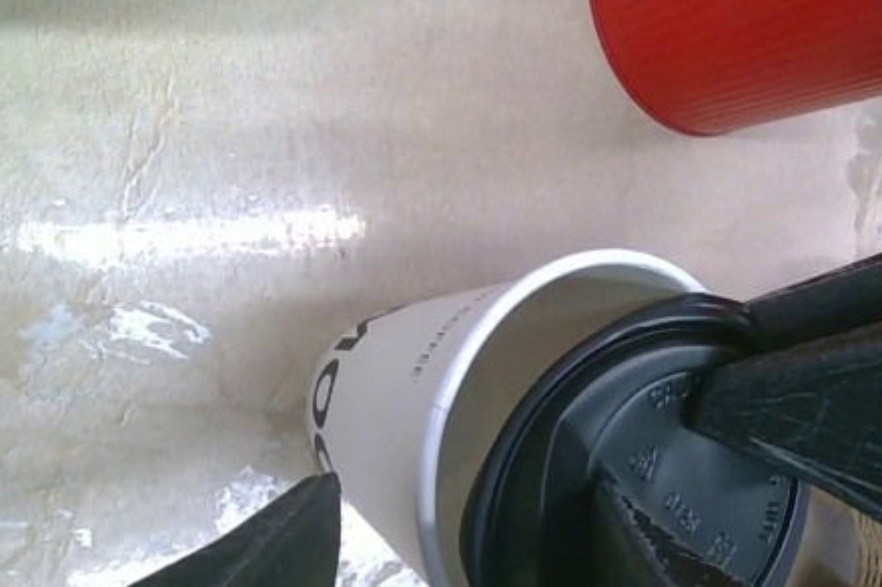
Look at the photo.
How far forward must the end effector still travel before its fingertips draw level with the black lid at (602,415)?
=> The forward offset of the black lid at (602,415) from the gripper's fingertips along the tool axis is 0.012 m.
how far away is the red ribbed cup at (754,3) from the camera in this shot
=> In this image, the depth of the red ribbed cup at (754,3) is roughly 0.229 m.
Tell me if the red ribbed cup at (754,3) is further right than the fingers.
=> Yes
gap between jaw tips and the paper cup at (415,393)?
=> Right now, the paper cup at (415,393) is 0.022 m from the gripper tips.
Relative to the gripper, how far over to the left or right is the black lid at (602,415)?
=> The arm's lateral step to align the jaws with the black lid at (602,415) is 0.026 m to the right.
